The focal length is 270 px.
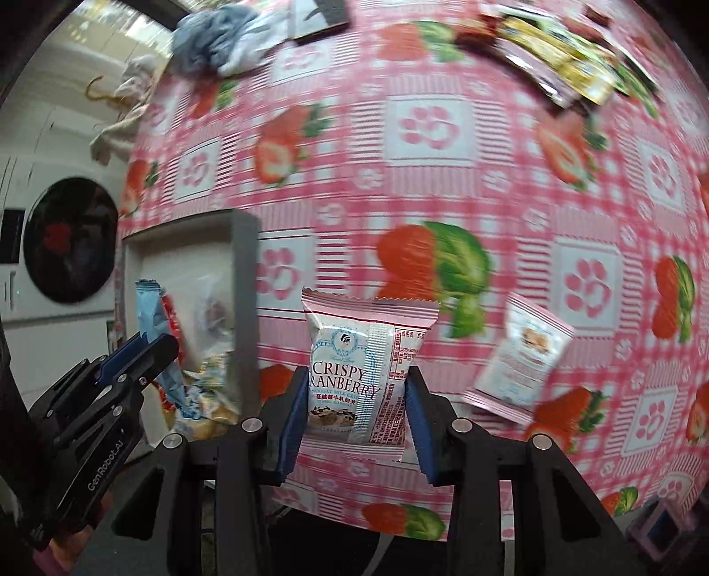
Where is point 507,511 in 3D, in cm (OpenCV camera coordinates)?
(14.5, 20.1, 17.1)

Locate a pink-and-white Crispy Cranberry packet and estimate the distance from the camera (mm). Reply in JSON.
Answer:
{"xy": [364, 368], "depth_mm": 105}

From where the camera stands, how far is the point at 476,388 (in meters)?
0.173

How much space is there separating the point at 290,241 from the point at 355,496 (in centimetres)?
24.6

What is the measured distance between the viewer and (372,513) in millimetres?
211

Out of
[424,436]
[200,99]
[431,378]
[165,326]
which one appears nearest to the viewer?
[424,436]

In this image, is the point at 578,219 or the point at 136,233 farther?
the point at 136,233

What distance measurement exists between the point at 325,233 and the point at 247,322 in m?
0.100

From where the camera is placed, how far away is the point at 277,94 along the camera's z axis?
22.0 centimetres

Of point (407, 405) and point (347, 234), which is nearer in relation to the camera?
point (407, 405)

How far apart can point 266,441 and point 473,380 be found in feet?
0.534

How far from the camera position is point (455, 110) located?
0.175m

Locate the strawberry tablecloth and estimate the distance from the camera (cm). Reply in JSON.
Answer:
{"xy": [443, 177], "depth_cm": 18.4}

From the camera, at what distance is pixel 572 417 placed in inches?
6.26

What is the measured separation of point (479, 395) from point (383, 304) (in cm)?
11.9

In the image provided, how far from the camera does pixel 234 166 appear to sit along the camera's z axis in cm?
23.8

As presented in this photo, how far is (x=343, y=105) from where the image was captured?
0.201 m

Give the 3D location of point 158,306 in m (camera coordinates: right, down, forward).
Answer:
(-0.126, 0.004, 0.141)

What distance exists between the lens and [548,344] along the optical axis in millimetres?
155

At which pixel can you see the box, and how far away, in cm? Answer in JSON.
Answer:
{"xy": [244, 275], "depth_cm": 21.4}
